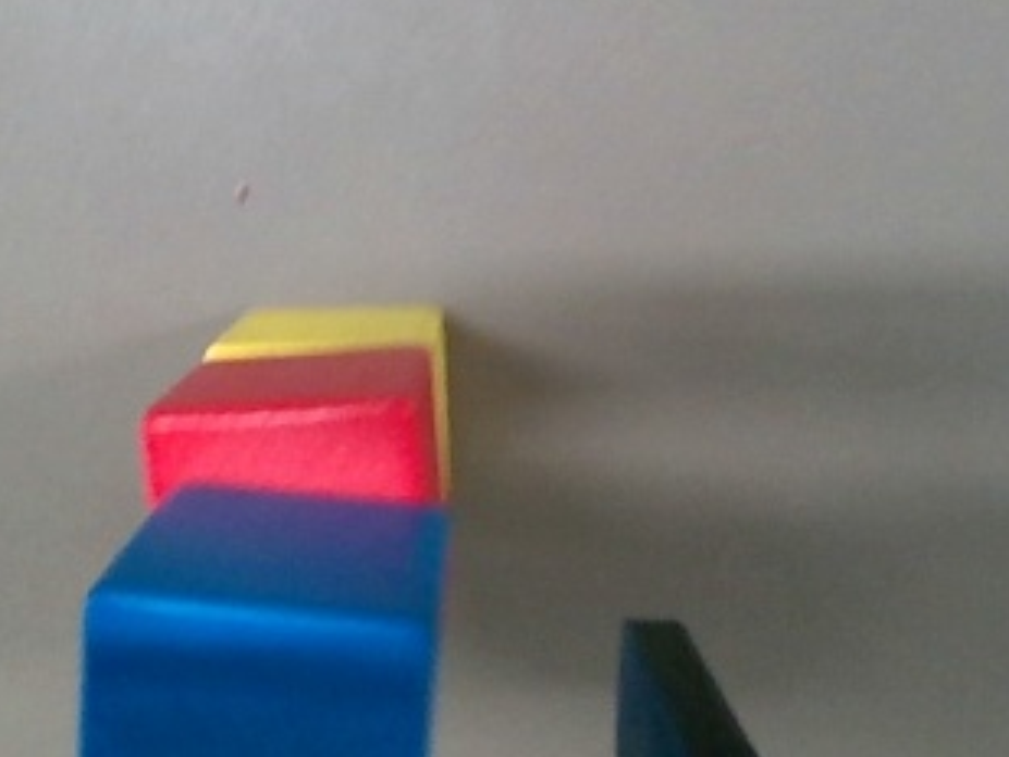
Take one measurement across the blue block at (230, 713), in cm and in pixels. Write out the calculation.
Physical size ≈ 4.5 cm
Edges: (82, 702), (430, 730)
Apparent size = sqrt((430 - 82)^2 + (730 - 702)^2) = 349 px
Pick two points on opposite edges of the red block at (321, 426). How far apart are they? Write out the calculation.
Physical size ≈ 5.0 cm
Edges: (145, 428), (432, 425)
Apparent size = sqrt((432 - 145)^2 + (428 - 425)^2) = 287 px
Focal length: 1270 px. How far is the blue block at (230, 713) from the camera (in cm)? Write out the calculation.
Depth = focal length * physical size / apparent size = 1270 * 4.5 / 349 = 16.4 cm
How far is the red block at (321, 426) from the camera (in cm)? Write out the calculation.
Depth = focal length * physical size / apparent size = 1270 * 5.0 / 287 = 22.1 cm
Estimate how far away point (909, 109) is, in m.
0.297
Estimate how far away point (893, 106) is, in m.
0.298
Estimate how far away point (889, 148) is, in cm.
29.9
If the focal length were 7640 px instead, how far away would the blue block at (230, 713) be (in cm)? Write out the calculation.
Depth = focal length * physical size / apparent size = 7640 * 4.5 / 349 = 98.5 cm
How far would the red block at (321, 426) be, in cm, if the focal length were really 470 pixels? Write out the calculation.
Depth = focal length * physical size / apparent size = 470 * 5.0 / 287 = 8.2 cm
